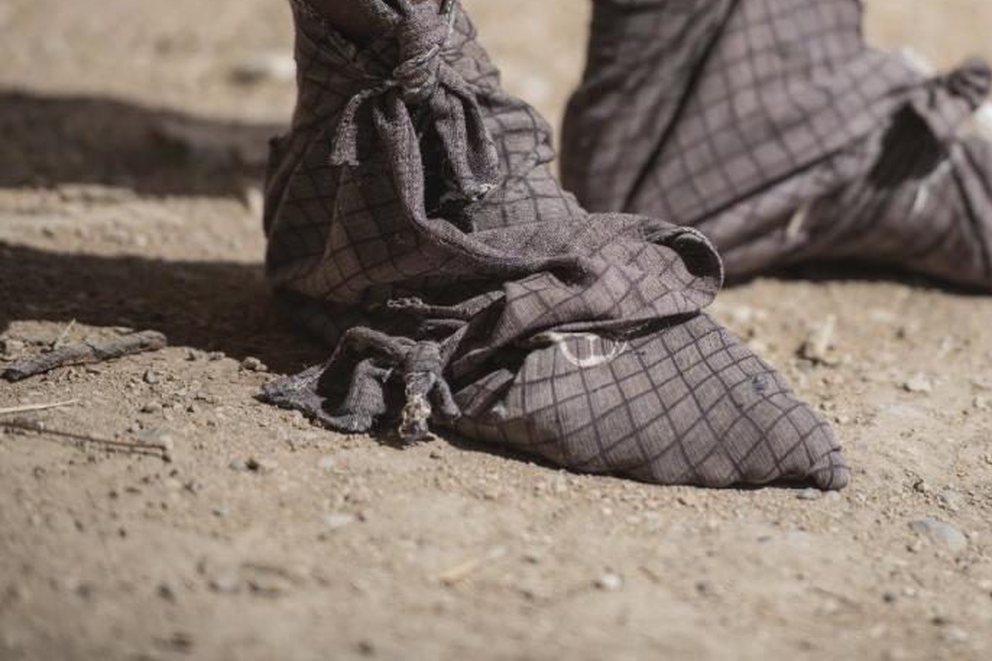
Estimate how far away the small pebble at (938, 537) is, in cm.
273.8
